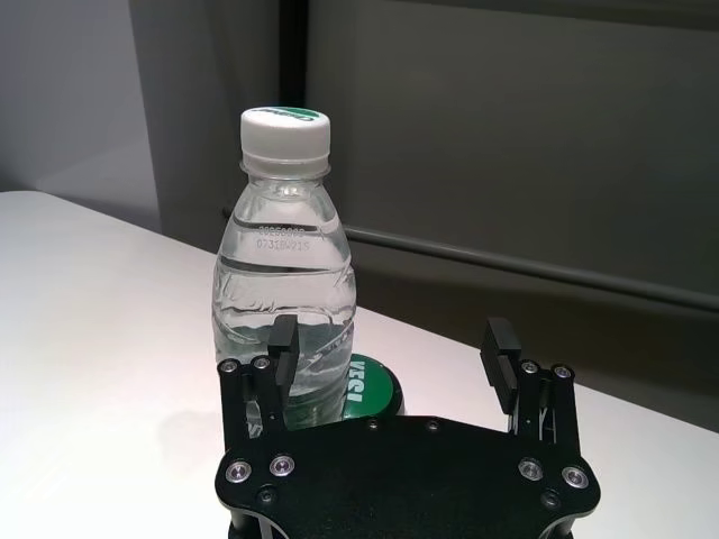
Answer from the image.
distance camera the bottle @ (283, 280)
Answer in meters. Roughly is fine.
0.17 meters.

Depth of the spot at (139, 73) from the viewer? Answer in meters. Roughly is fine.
0.50 meters.

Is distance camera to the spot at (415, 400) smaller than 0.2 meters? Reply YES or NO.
NO.

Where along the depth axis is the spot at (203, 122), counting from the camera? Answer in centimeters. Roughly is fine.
65 centimeters.

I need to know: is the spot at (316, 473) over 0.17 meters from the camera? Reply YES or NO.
NO.

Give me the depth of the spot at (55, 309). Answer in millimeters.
414 millimeters.

